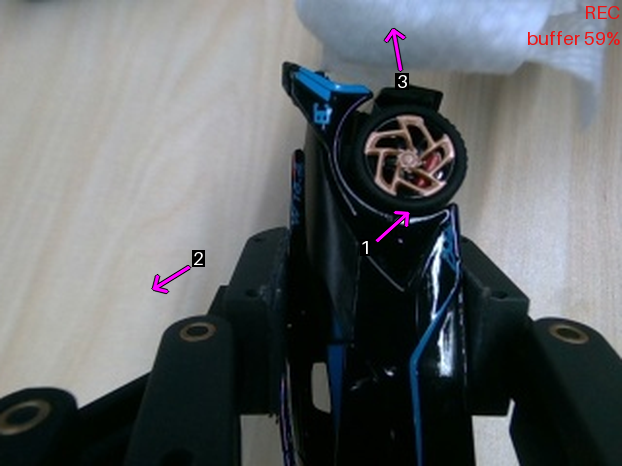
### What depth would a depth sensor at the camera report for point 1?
7.3 cm

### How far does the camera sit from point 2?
15.0 cm

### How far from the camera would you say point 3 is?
7.0 cm

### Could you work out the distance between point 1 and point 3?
3.1 cm

